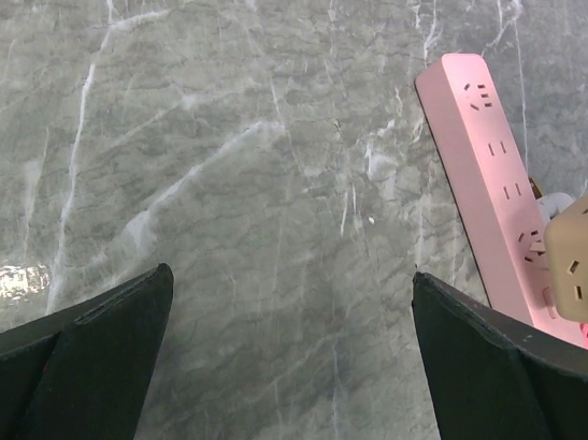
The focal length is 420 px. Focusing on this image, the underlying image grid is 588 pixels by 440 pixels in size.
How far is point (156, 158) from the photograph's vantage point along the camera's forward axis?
18.4cm

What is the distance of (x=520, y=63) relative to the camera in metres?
0.347

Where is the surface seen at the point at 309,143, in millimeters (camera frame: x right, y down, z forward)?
(8, -41, 224)

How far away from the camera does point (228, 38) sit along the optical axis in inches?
8.53

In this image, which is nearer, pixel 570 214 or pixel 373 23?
pixel 570 214

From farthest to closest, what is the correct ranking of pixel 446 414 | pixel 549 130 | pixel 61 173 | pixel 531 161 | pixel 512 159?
pixel 549 130, pixel 531 161, pixel 512 159, pixel 61 173, pixel 446 414

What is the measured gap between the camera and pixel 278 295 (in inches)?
7.68

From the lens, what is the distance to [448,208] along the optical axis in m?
0.262

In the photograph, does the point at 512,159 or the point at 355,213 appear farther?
the point at 512,159

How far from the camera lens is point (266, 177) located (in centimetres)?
20.7

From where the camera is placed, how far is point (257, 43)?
224 millimetres

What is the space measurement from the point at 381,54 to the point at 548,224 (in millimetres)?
144

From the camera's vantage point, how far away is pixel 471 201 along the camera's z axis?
25.4 centimetres

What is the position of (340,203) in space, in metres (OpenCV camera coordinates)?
(0.025, -0.009, 0.224)

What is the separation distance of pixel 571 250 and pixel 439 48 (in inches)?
6.75

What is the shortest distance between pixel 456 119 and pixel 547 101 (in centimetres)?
16.2

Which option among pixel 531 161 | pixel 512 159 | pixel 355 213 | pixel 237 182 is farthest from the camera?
pixel 531 161

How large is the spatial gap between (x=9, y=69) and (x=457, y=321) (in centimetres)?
18.4

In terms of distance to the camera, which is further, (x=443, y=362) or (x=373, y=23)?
(x=373, y=23)

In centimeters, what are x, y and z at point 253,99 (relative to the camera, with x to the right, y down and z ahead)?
(-2.1, -6.1, 21.4)

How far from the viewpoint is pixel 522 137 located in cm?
32.2

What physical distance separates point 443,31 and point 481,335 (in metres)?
0.281

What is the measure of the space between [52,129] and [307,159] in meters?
0.116
